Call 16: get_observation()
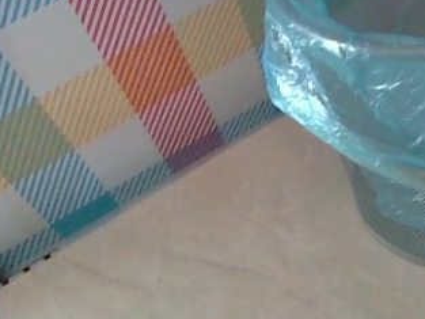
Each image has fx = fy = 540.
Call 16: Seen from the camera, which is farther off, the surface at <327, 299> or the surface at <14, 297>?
surface at <14, 297>

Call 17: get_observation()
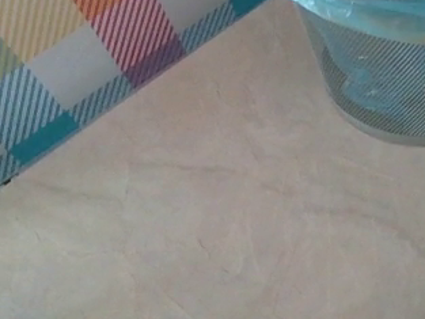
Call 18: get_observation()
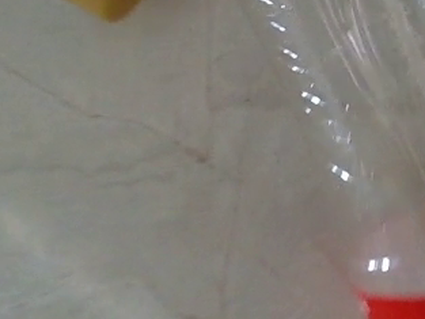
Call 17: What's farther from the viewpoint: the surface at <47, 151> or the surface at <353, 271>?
surface at <47, 151>

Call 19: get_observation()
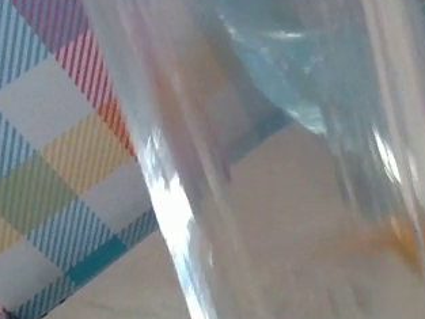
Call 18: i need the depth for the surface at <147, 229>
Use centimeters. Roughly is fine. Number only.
17

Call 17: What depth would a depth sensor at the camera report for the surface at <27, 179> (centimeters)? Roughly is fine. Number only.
63

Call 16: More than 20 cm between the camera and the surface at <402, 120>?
yes

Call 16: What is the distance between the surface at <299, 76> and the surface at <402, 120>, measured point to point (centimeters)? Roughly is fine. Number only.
8

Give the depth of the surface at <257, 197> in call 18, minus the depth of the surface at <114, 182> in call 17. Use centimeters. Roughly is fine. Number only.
-41

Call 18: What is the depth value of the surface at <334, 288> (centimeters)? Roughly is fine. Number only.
17

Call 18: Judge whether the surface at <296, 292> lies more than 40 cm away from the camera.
no

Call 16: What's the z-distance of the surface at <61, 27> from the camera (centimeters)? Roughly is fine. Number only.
59

